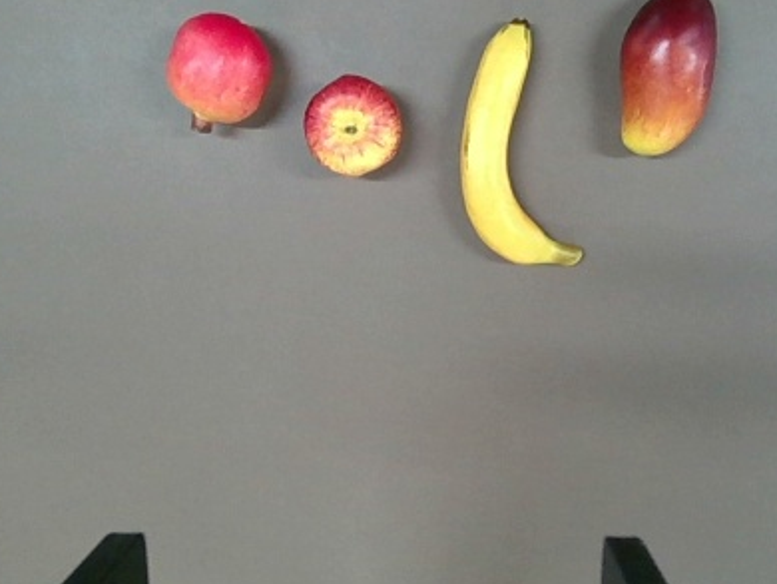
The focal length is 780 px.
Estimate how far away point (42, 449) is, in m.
0.69
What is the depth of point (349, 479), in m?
0.68
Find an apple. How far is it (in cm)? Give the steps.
Location: (351, 116)
Opposite edges: (325, 85), (380, 167)
Size in the image = √((380 − 325)² + (167 − 85)²) = 99 px
Physical size ≈ 7.0 cm
Distance = focal length × physical size ÷ size in the image = 780 × 7.0 ÷ 99 = 55.2 cm
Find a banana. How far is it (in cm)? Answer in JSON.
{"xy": [507, 228], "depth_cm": 59.7}
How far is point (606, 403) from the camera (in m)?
0.65
